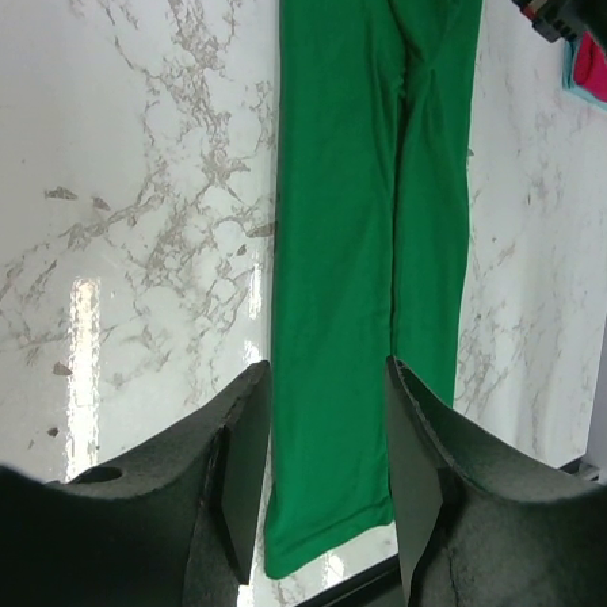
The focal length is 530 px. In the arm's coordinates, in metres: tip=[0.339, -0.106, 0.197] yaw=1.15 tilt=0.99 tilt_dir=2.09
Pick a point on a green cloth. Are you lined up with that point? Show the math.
Green cloth: pixel (378, 50)
Going straight down, the gripper lands at: (98, 305)
Offset right in the image ≈ 0.204 m
Offset up in the image ≈ 0.169 m
Image right, in the arm's axes = (cos(yaw), sin(yaw)) = (cos(1.15), sin(1.15)) = (0.408, 0.913)
Image up, in the arm's axes = (-sin(yaw), cos(yaw)) = (-0.913, 0.408)
Move = offset right * image right + offset up * image up = 0.204 * (0.408, 0.913) + 0.169 * (-0.913, 0.408) = (-0.071, 0.255) m
Target = tip + move = (0.339, -0.106) + (-0.071, 0.255) = (0.268, 0.149) m
Distance to move = sqrt((-0.071)^2 + 0.255^2) = 0.265 m
Lined up (within 0.02 m)? 0.265 >= 0.02, so no
